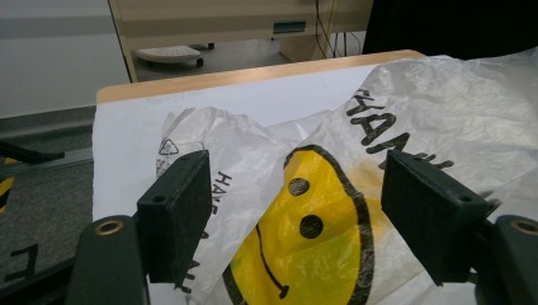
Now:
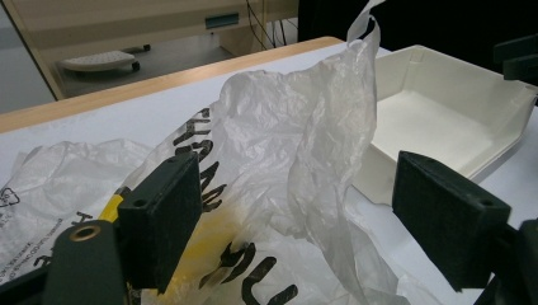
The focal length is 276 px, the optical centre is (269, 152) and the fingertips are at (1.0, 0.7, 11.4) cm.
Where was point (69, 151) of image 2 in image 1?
[217, 116]
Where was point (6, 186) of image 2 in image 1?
[167, 137]
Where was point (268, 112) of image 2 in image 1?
[456, 93]
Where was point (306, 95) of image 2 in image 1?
[500, 81]
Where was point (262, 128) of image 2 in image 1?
[451, 107]
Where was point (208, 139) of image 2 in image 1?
[390, 112]
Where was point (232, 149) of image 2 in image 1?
[424, 123]
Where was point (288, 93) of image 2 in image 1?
[477, 77]
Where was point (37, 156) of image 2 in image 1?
[191, 116]
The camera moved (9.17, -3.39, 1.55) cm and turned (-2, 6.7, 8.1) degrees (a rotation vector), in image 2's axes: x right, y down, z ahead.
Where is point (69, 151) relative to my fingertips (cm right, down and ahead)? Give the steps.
Same point in image 1: (217, 116)
Lens distortion: small
With the camera's turn undone = (217, 116) rotated by (2, -6.7, -8.1) degrees = (177, 115)
Parallax in x = 177 − 69 = 108 px
Pixels from centre = 177 − 269 = -92 px
Depth = (focal length × move right − pixels from centre × move ahead) ÷ parallax = (276 × 9.17 − (-92) × 1.55) ÷ 108 = (2530.92 − (-142.6)) ÷ 108 = 2673.52 ÷ 108 = 24.8 cm
Right of the camera ≈ -18.2 cm
Down from the camera ≈ -0.1 cm
Offset = (right, down, depth) − fingertips = (-18.2, -0.1, 24.8) − (1.0, 0.7, 11.4) = (-19.2, -0.8, 13.4) cm
Between the fingers? no
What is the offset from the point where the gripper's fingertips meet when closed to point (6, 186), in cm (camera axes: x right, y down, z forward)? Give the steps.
Same point in image 1: (167, 137)
Lens distortion: small
With the camera's turn undone = (167, 137) rotated by (2, -6.7, -8.1) degrees = (126, 144)
Parallax in x = 126 − 6 = 120 px
Pixels from centre = 126 − 269 = -143 px
Depth = (focal length × move right − pixels from centre × move ahead) ÷ parallax = (276 × 9.17 − (-143) × 1.55) ÷ 120 = (2530.92 − (-221.65)) ÷ 120 = 2752.57 ÷ 120 = 22.9 cm
Right of the camera ≈ -22.0 cm
Down from the camera ≈ 2.8 cm
Offset = (right, down, depth) − fingertips = (-22.0, 2.8, 22.9) − (1.0, 0.7, 11.4) = (-23.0, 2.1, 11.5) cm
Between the fingers? no
